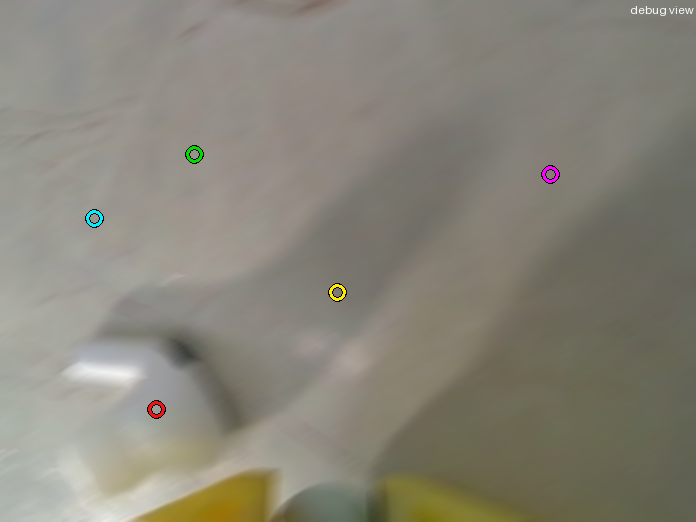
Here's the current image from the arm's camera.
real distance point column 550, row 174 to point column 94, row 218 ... 7.3 cm
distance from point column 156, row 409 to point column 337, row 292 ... 3.1 cm
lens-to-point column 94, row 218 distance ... 11.4 cm
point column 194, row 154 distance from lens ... 10.1 cm
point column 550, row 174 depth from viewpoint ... 7.7 cm
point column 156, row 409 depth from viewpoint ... 10.1 cm
